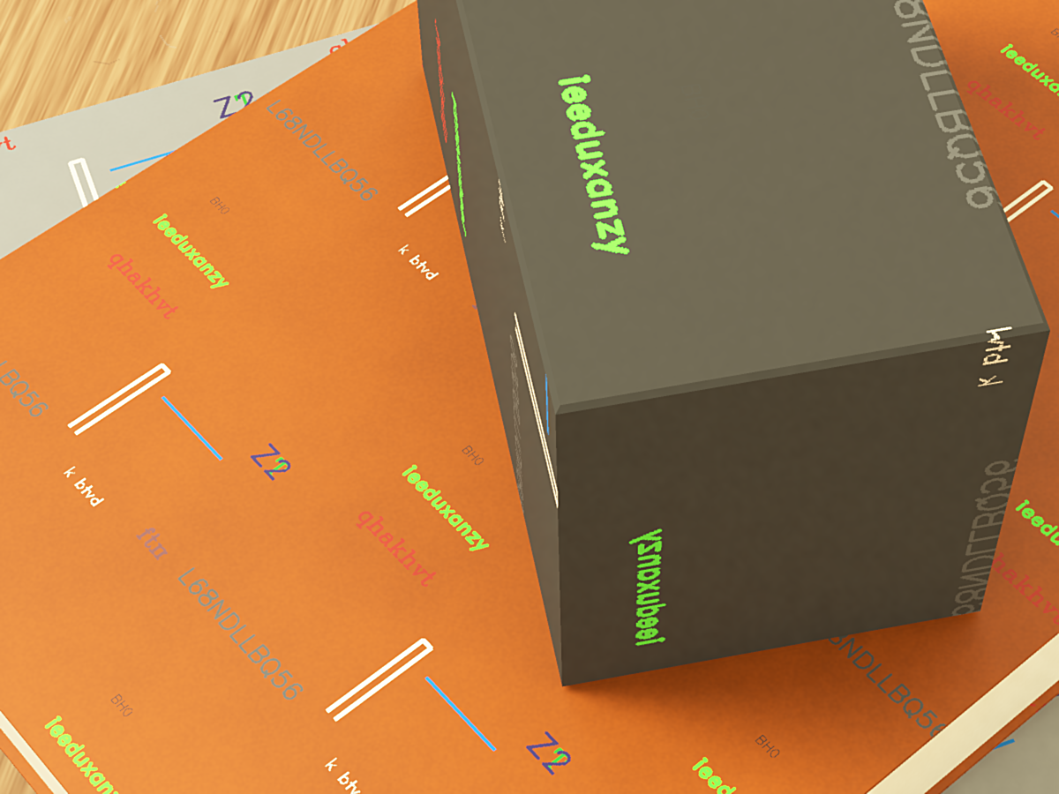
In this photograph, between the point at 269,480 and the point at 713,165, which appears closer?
the point at 713,165

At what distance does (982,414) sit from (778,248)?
0.04 m

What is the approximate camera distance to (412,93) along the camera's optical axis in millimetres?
451

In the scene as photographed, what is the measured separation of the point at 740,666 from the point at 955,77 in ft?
0.42

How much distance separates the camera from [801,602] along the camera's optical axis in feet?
1.23

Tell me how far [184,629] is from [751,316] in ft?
0.37

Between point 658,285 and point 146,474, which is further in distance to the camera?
point 146,474

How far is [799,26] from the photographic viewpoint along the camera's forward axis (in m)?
0.36

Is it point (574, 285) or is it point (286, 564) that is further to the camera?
point (286, 564)

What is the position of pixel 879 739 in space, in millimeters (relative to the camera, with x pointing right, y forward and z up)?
(52, 376, -51)

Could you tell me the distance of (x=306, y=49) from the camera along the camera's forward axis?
495mm

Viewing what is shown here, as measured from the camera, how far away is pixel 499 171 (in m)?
0.34

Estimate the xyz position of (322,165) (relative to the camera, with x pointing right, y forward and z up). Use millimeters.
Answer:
(-36, 442, 41)

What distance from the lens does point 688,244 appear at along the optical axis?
33.5 centimetres

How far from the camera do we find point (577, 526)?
34.4 cm

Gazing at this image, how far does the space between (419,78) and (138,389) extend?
0.08m

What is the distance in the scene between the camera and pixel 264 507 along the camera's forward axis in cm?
40.2
